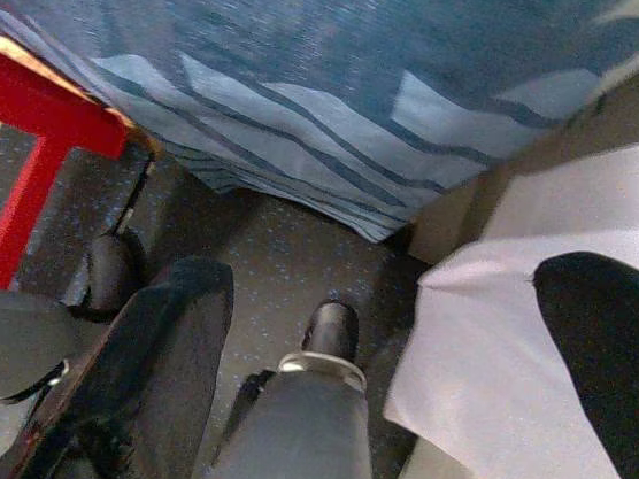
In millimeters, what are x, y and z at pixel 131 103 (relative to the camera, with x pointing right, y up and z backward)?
(-139, 100, -345)

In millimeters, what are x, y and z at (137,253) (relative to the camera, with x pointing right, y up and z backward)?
(-258, -20, -660)

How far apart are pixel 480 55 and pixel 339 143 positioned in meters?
0.124

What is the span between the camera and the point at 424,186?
0.347 m

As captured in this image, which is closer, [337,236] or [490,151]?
[490,151]

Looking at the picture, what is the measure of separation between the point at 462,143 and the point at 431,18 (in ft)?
0.352

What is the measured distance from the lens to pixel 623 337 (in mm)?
74

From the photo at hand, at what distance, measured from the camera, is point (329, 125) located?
0.287m

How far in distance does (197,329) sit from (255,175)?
0.383 m

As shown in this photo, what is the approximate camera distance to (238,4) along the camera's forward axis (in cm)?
20.7

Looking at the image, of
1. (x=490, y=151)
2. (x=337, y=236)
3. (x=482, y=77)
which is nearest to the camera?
(x=482, y=77)

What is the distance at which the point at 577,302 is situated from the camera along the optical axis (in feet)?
0.283

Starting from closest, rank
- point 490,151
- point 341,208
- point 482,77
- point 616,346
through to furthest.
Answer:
1. point 616,346
2. point 482,77
3. point 490,151
4. point 341,208

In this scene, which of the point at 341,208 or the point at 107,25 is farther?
the point at 341,208

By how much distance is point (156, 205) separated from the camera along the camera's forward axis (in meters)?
0.659

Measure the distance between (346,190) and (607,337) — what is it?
31.2cm

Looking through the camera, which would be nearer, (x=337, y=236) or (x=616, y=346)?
(x=616, y=346)

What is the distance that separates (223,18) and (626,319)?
211mm

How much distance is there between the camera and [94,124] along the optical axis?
58.1cm

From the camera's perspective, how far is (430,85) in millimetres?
219

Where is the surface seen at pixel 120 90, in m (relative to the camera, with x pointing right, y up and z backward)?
(-0.141, 0.106, -0.330)

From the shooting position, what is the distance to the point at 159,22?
0.242 m

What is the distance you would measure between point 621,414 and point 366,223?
434 millimetres
